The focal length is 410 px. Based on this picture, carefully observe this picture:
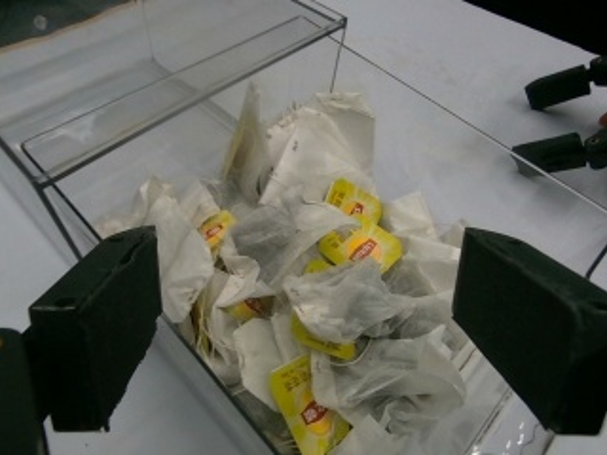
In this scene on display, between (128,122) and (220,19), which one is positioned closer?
(128,122)

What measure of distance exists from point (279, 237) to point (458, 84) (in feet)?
0.920

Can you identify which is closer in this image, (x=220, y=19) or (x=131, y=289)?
(x=131, y=289)

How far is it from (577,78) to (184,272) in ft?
1.102

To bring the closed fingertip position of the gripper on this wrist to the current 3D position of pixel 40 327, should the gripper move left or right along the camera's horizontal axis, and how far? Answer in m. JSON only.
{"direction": "left", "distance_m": 0.040}

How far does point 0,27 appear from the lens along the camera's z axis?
24.1 centimetres

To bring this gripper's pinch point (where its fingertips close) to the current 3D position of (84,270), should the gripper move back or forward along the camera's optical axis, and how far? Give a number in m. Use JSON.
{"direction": "back", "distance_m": 0.041}

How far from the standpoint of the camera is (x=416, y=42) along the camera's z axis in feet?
1.335

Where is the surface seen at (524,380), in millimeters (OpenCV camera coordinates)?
(40, 28, 79)

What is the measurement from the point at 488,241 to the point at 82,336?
0.264 ft

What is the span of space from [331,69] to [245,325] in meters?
0.129

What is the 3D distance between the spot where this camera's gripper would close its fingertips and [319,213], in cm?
6.1

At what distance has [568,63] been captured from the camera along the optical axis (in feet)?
1.349

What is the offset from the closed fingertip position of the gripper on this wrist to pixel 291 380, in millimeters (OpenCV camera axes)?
(-4, 47, 33)

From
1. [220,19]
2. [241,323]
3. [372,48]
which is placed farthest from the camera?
[372,48]

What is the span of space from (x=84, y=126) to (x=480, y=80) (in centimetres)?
34.8

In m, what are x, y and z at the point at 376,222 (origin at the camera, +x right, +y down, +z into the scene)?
(0.036, -0.002, 0.209)

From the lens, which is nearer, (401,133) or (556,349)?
(556,349)

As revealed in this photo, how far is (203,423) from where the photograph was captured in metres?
0.187

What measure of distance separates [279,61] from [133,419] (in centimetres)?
17.7

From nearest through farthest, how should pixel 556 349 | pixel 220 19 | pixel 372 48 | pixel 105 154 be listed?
pixel 556 349, pixel 105 154, pixel 220 19, pixel 372 48

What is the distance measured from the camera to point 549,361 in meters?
0.073

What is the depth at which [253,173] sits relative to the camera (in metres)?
0.198

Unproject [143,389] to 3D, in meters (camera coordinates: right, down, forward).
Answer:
(-0.078, 0.078, 0.192)

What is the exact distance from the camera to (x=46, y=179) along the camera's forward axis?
0.400 feet

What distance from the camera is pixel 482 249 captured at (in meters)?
0.091

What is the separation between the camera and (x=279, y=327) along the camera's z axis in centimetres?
16.4
